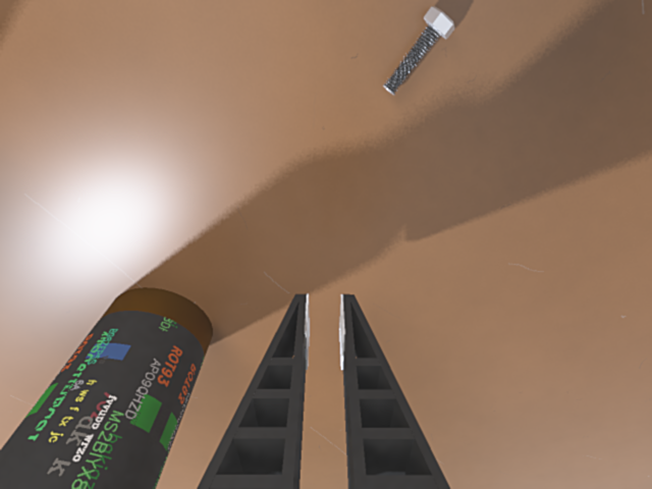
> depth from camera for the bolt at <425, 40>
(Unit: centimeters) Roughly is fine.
9 cm
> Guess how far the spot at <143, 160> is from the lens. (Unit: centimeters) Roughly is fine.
12 cm
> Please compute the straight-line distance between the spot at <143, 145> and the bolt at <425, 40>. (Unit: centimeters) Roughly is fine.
10 cm
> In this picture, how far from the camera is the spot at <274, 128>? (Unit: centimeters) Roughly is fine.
12 cm
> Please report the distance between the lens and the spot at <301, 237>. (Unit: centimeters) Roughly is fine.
14 cm
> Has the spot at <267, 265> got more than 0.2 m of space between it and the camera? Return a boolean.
false
